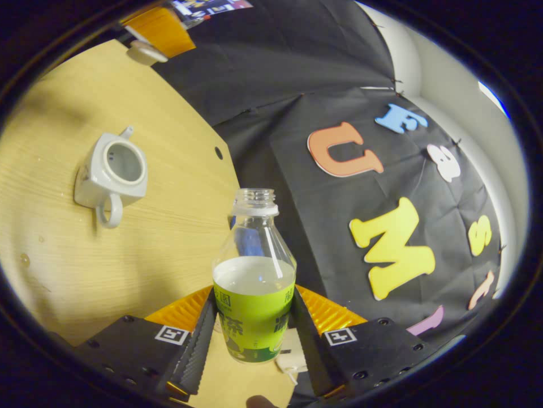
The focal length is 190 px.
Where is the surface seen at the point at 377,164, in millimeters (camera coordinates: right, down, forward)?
(418, -175, 604)

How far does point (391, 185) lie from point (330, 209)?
27.6 centimetres

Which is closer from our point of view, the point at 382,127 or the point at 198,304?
the point at 198,304

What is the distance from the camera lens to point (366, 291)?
1.466 feet

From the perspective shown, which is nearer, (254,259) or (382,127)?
(254,259)

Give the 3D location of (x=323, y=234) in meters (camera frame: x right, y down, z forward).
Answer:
(0.164, 0.108, 0.542)

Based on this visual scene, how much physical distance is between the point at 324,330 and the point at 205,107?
0.902 m

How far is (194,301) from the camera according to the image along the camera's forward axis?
0.099m

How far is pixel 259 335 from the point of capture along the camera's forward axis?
0.098 metres

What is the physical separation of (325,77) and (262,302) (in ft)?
3.406

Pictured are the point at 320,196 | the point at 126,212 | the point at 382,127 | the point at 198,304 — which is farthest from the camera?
the point at 382,127

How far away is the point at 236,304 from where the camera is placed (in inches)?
3.75

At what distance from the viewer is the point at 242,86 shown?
2.104 ft

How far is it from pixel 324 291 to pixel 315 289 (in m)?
0.031

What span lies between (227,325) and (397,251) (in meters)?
0.589

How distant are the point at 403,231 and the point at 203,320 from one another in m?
0.644

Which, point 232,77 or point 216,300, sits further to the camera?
point 232,77

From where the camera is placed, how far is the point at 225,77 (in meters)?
0.610

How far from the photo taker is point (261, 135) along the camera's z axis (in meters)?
0.733

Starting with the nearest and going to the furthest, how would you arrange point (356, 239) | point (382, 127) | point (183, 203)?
point (183, 203) → point (356, 239) → point (382, 127)

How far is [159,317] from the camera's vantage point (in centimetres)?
6.9

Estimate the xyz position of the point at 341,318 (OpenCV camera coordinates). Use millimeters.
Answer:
(43, 75, 80)

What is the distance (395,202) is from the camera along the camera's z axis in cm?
53.7
